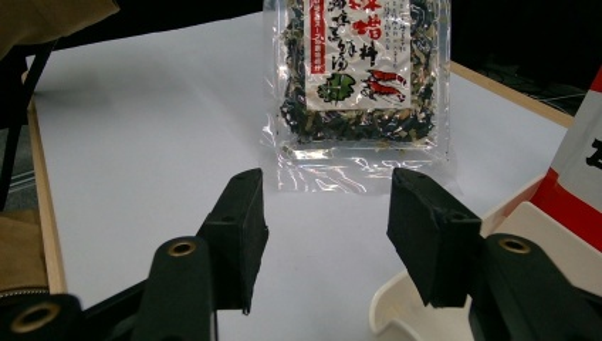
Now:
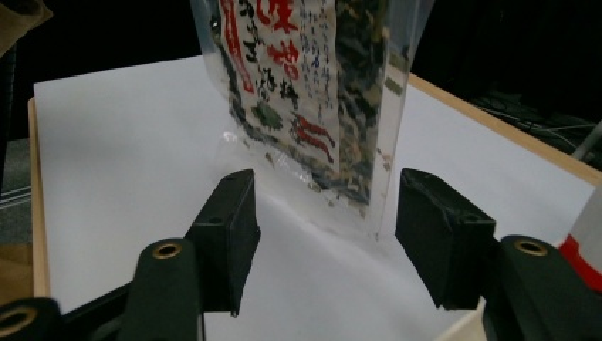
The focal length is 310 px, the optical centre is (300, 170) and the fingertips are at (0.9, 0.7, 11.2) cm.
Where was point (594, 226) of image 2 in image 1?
[568, 157]
